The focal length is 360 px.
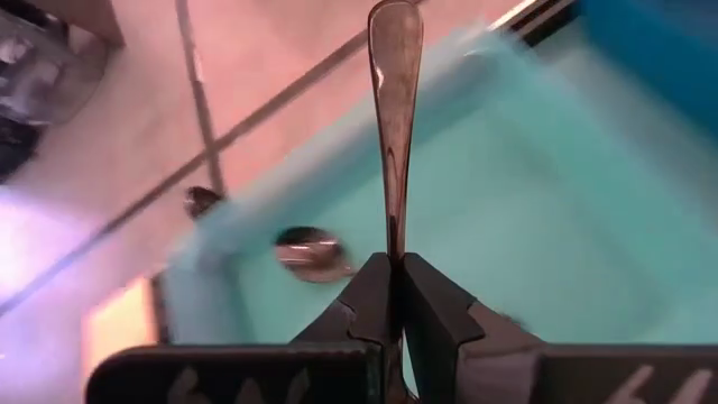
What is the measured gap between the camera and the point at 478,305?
7.2cm

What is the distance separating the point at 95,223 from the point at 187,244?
2.34 m

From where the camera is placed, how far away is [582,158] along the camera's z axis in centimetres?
22.1

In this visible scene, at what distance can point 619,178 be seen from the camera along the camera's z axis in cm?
20.9

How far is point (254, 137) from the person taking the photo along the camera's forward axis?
1.66 meters

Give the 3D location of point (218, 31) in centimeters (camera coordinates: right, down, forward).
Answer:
(-85.4, -102.9, 213.9)

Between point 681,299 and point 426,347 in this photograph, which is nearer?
point 426,347

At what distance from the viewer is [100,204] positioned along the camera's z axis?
85.94 inches

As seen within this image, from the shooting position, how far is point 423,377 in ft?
0.26

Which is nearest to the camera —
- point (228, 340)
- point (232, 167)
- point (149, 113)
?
point (228, 340)

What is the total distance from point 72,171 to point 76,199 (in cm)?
28.8

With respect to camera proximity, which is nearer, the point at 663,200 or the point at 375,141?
the point at 663,200

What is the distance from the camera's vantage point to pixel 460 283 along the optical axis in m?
0.23

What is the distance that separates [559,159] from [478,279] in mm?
91

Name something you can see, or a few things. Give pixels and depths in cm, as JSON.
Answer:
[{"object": "dark metal spoon", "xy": [392, 124], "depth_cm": 9.3}, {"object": "turquoise bin", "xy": [539, 225], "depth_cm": 22.0}]

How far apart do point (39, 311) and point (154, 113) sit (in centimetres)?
128.2

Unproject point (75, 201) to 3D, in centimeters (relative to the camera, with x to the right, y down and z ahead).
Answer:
(-185.4, -2.5, 232.4)

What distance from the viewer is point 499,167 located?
0.24 m
